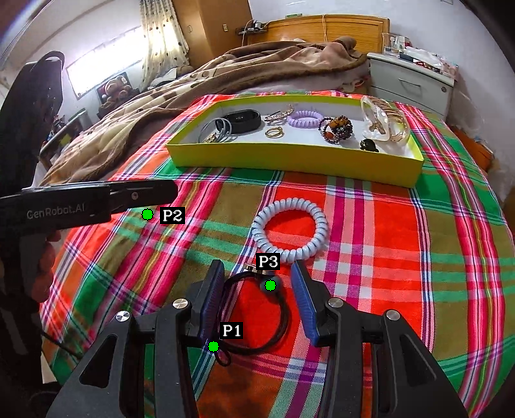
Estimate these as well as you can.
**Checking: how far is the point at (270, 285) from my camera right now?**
111 mm

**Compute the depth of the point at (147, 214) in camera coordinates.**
185 mm

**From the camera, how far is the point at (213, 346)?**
98 mm

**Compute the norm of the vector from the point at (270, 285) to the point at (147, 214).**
148 mm

